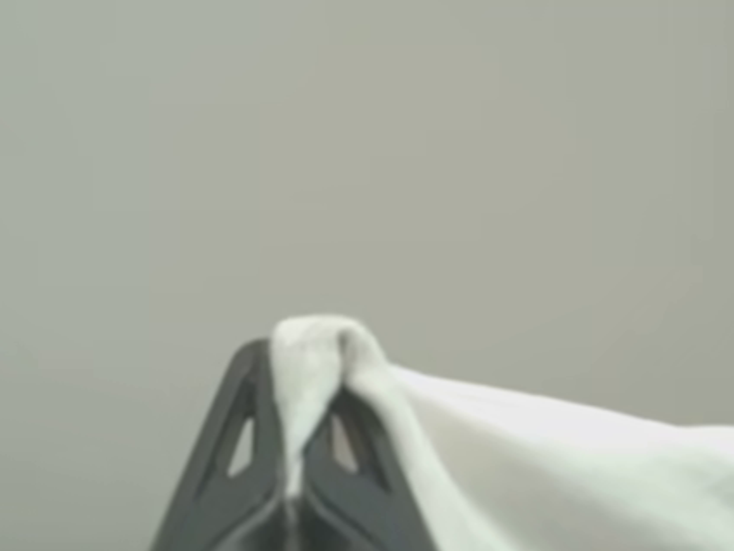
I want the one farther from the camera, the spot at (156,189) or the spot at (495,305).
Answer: spot at (495,305)
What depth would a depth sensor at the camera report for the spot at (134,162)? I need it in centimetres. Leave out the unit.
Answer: 47.1
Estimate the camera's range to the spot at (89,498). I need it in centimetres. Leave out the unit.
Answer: 53.6
